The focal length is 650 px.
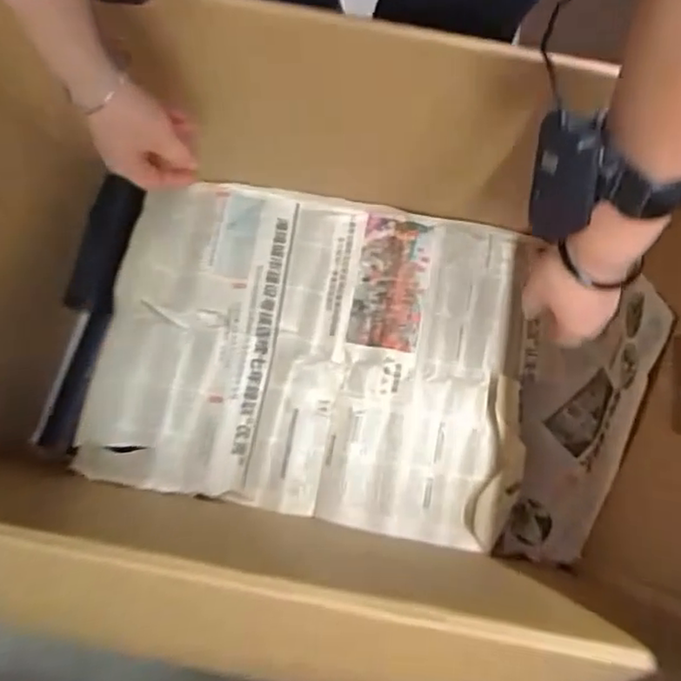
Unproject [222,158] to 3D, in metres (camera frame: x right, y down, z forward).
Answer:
(-0.125, -0.194, 0.683)

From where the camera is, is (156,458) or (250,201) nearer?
(156,458)

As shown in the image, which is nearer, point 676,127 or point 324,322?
point 676,127

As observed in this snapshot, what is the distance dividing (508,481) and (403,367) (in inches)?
6.67

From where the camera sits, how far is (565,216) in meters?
0.36

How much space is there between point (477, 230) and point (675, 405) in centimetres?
33.1

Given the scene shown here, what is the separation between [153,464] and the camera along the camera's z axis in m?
0.69

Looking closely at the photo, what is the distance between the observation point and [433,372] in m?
0.74

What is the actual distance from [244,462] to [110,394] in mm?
159

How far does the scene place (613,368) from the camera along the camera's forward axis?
0.68 metres

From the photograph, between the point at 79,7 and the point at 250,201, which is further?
the point at 250,201

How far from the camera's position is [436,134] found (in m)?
0.60

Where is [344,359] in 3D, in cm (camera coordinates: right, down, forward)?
(0.6, 2.2, 75.4)

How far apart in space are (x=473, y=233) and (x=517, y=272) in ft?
0.23

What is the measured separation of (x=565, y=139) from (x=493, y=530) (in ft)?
1.61

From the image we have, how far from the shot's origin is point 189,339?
2.356 feet

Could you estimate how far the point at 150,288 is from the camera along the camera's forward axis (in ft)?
2.38

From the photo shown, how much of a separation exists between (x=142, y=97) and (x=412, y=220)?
14.87 inches

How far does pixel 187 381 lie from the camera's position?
70.8cm

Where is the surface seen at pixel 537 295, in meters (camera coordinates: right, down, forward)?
(0.148, -0.034, 0.477)

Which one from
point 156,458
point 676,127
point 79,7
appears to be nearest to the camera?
point 676,127

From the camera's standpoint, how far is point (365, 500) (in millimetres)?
723

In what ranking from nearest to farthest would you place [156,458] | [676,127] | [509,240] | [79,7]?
[676,127] < [79,7] < [156,458] < [509,240]
